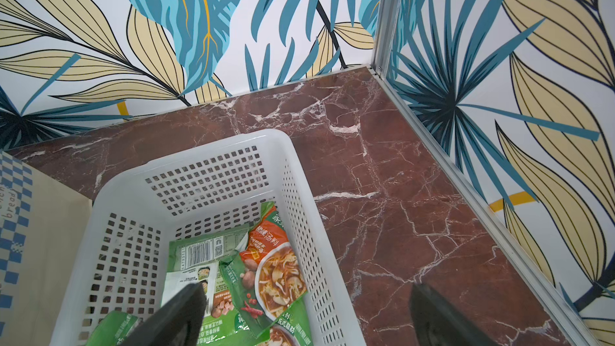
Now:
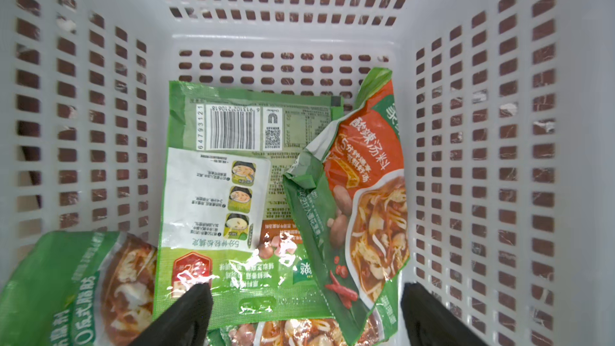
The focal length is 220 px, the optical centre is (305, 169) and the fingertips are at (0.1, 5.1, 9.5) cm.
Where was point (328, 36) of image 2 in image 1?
[244, 198]
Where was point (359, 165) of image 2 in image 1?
[258, 246]
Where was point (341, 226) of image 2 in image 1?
[250, 277]
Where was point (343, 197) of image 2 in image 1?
[251, 263]
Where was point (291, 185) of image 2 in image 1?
[222, 264]
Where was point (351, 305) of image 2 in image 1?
[257, 317]
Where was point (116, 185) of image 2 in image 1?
[139, 296]
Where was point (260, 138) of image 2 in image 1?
[212, 253]
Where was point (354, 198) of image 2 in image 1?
[260, 263]
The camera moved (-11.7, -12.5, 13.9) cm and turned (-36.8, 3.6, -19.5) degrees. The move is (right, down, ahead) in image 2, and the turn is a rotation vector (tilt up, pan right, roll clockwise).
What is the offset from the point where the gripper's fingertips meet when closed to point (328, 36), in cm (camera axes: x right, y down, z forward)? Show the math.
Same point in image 1: (244, 198)
Lens distortion: small
With the camera's turn undone = (244, 198) rotated by (36.8, -3.6, 19.5) degrees = (237, 16)
Disparity in x = 237 - 328 = -91 px
Pixels from centre = 237 - 305 = -68 px
Depth = (focal length × move right - pixels from centre × move ahead) / disparity = (220 × (-11.7) - (-68) × 13.9) / (-91) = (-2574 - (-945.2)) / (-91) = -1628.8 / (-91) = 17.9 cm
Right of the camera ≈ 1.9 cm
Down from the camera ≈ -10.1 cm
Offset = (right, down, depth) - fingertips = (1.9, -10.1, 17.9) - (0.1, 5.1, 9.5) = (1.8, -15.2, 8.4) cm
Between the fingers? no
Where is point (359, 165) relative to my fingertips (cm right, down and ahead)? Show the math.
Same point in image 1: (258, 246)
Lens distortion: small
With the camera's turn undone = (258, 246) rotated by (36.8, -3.6, 19.5) degrees = (244, 79)
Disparity in x = 244 - 359 = -115 px
Pixels from centre = 244 - 305 = -61 px
Depth = (focal length × move right - pixels from centre × move ahead) / disparity = (220 × (-11.7) - (-61) × 13.9) / (-115) = (-2574 - (-847.9)) / (-115) = -1726.1 / (-115) = 15.0 cm
Right of the camera = (x - centre x) × depth / focal length = (359 - 305) × 15.0 / 220 = 3.7 cm
Down from the camera = (y - centre y) × depth / focal length = (165 - 169) × 15.0 / 220 = -0.3 cm
Offset = (right, down, depth) - fingertips = (3.7, -0.3, 15.0) - (0.1, 5.1, 9.5) = (3.6, -5.4, 5.5) cm
Between the fingers? no
